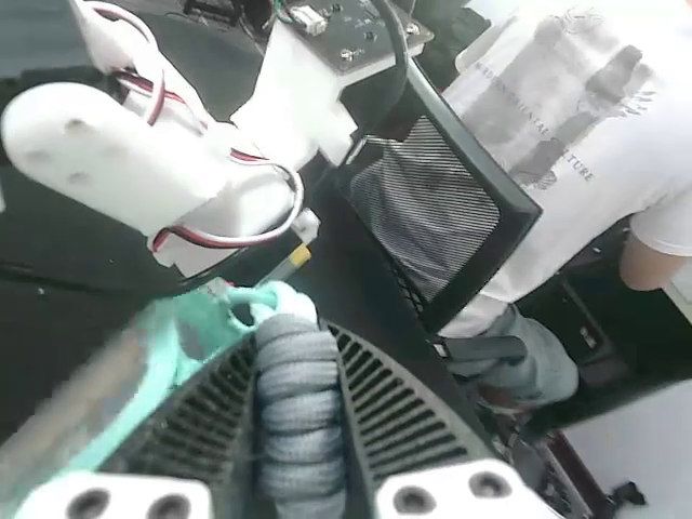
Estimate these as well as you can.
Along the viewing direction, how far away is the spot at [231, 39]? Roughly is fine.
about 73 cm
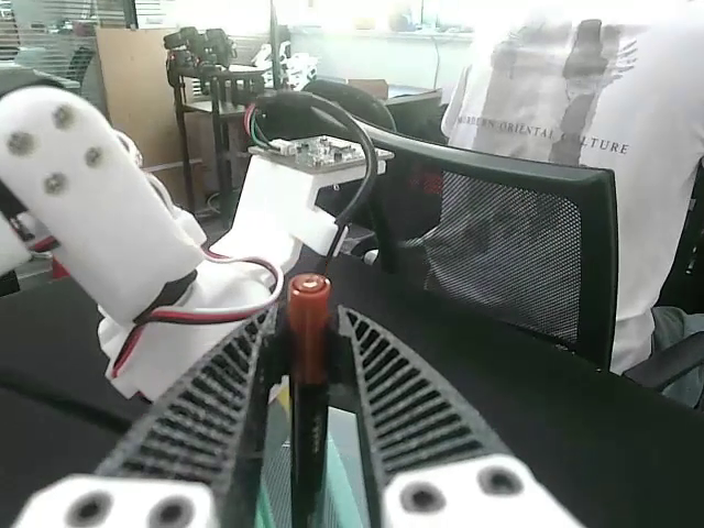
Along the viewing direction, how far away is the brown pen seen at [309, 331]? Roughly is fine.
about 13 cm
